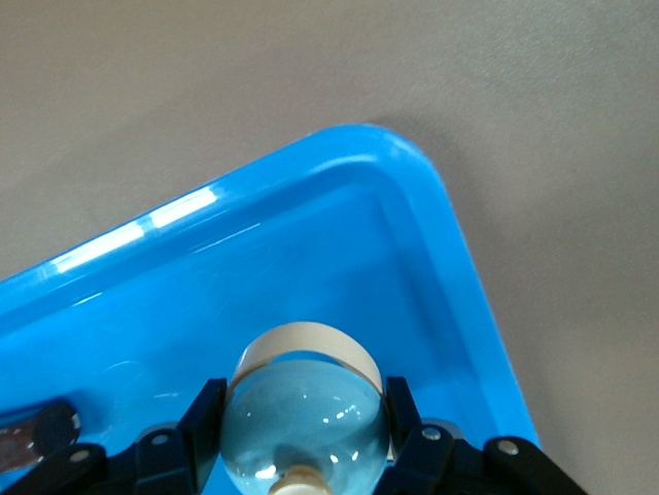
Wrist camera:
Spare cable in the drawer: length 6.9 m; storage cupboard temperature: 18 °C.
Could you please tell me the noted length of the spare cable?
6.9 m
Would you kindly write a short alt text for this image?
A robot gripper with a clear, rounded object between its black fingers above a shiny blue tray.
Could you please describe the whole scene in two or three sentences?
A glossy blue tray with a rounded corner rests on a plain grey-beige surface. Black gripper parts with metal screws reach in from the bottom edge, around a clear rounded object with a cream-coloured band. A dark brownish cylindrical object is partly visible at the lower left.
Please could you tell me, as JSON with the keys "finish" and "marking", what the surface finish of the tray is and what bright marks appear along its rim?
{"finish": "smooth and glossy", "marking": "white light reflections"}
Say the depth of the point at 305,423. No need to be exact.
4 inches
